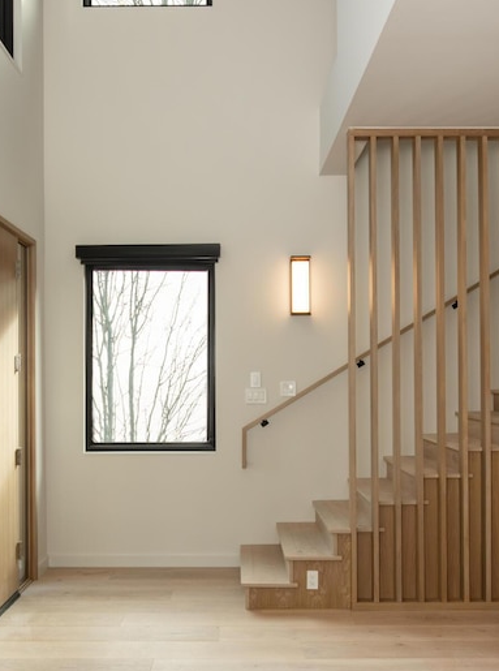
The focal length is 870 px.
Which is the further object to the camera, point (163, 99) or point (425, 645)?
point (163, 99)

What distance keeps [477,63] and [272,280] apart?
2421 millimetres

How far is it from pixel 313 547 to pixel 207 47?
11.3ft

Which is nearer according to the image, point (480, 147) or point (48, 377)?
point (480, 147)

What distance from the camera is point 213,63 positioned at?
19.9 feet

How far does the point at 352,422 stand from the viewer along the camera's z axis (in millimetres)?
5024

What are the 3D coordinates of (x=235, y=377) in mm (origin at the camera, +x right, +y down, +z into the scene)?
(-100, 287, 5992)

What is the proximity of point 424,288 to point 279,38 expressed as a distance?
79.7 inches

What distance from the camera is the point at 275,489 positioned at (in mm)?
5982

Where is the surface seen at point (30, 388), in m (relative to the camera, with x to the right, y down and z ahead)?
(-1.42, 0.35, 5.63)

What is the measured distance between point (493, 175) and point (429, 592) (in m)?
2.75

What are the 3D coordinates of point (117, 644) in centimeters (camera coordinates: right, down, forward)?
(-66, 155, 439)

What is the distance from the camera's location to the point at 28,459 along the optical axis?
5.61 meters

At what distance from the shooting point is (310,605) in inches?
196

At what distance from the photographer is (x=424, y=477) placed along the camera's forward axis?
16.6ft

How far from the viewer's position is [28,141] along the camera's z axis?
558 centimetres

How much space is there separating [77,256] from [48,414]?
1.12 metres

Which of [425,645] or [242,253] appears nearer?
[425,645]

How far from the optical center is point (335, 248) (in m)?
6.03

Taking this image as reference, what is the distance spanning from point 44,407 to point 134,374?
2.14ft

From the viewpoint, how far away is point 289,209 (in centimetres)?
603
